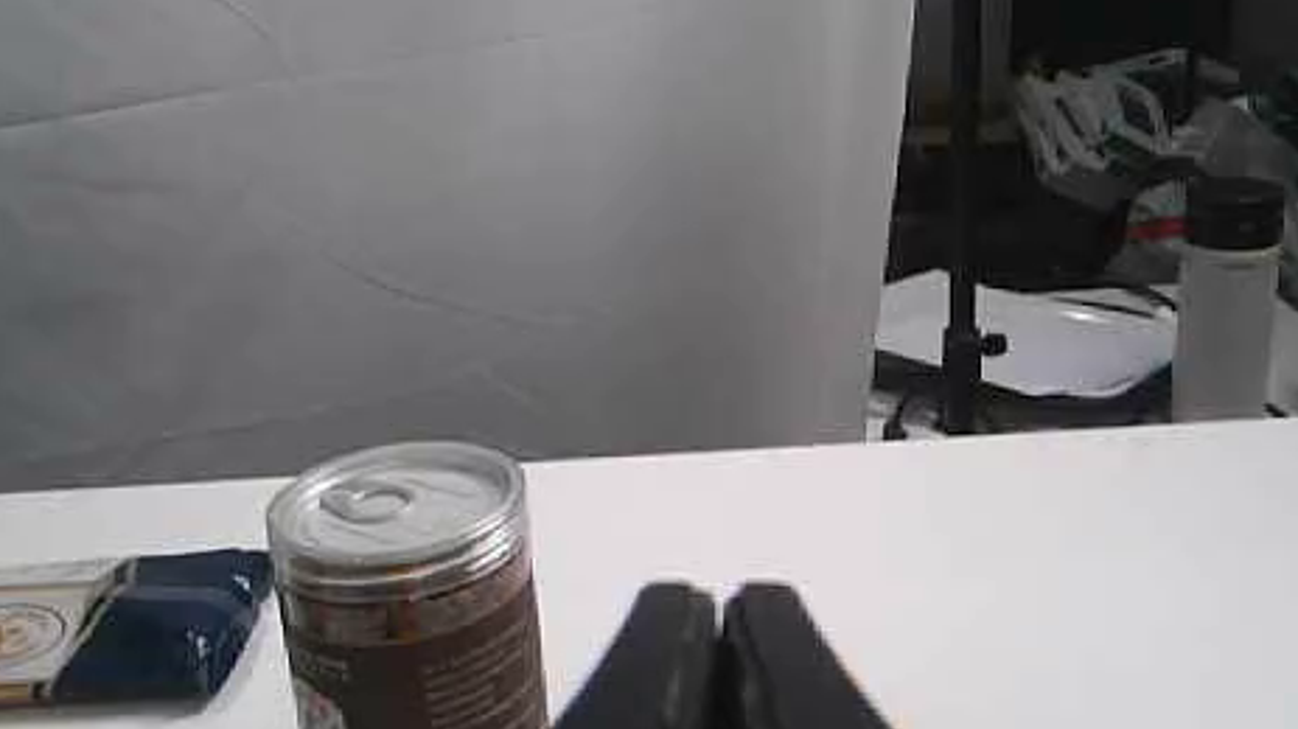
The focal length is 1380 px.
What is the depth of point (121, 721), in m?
0.521
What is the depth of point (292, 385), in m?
1.078
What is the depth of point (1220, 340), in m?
1.085
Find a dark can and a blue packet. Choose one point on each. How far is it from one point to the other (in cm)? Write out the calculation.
Dark can: at (405, 632), depth ≈ 37.8 cm
Blue packet: at (113, 618), depth ≈ 54.7 cm
Gap across the image ≈ 15.2 cm
Depth gap = 54.7 - 37.8 = 16.9 cm
Straight-line distance = √(gap across the image² + depth gap²) = √(15.2² + 16.9²) = 22.7 cm
